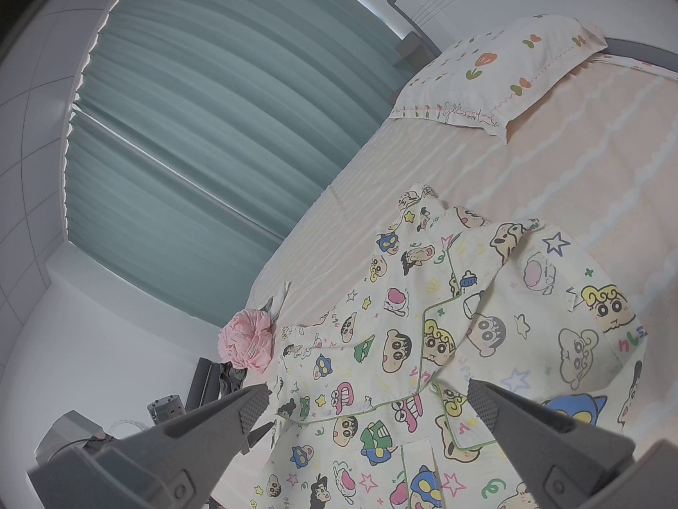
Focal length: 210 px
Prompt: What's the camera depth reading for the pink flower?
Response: Around 61.1 cm

